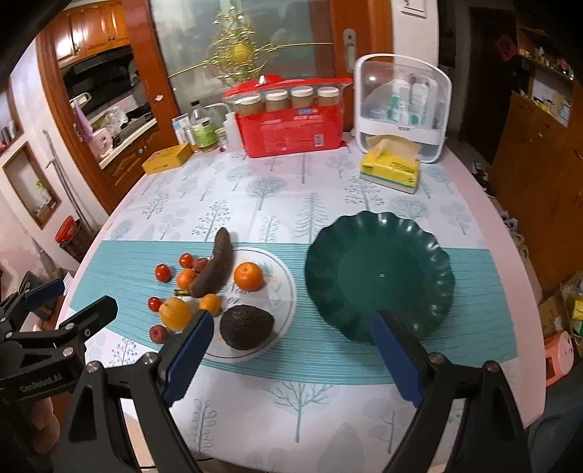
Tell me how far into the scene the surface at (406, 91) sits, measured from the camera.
0.430 meters
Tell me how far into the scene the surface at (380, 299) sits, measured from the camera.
0.300 meters
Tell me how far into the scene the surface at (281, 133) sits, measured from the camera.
0.534 meters
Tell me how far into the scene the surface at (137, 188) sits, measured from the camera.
0.629 meters
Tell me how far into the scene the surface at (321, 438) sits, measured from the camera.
0.197 meters
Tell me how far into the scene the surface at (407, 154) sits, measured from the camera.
0.416 meters
